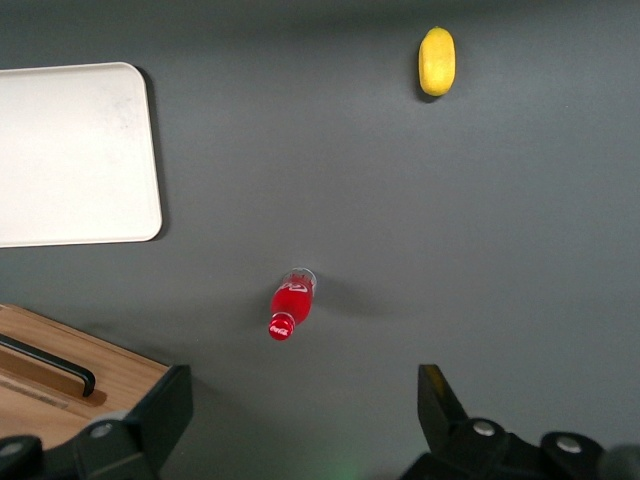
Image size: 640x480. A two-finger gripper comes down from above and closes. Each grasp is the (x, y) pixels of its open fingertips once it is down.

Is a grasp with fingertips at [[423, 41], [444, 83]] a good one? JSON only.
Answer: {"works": false, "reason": "too_narrow"}

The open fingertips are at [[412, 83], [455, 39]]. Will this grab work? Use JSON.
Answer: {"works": true}

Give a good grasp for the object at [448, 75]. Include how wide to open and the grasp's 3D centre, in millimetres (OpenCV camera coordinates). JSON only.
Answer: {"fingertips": [[410, 63], [456, 60]], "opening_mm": 65, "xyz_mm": [154, -252, 541]}

